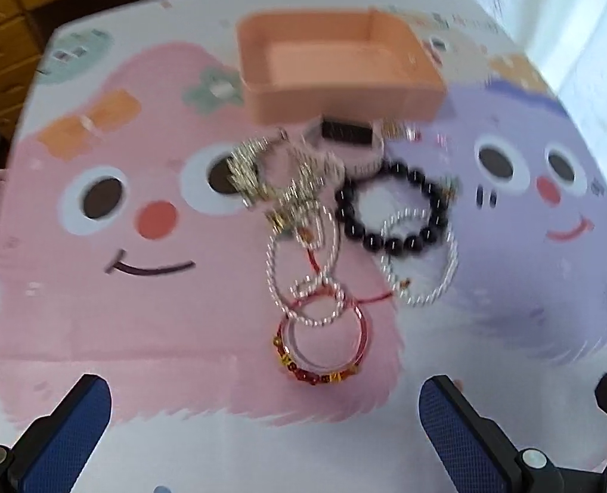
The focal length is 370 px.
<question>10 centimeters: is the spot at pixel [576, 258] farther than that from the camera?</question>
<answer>yes</answer>
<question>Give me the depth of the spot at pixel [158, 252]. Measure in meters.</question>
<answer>about 0.260 meters</answer>
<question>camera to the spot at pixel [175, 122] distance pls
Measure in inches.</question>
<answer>about 12.3 inches</answer>
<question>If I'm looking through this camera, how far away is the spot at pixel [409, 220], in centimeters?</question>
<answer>about 28.5 centimeters</answer>
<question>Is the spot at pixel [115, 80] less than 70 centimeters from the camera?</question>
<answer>yes</answer>
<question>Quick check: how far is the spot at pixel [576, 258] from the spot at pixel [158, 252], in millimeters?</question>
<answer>about 378 millimeters</answer>
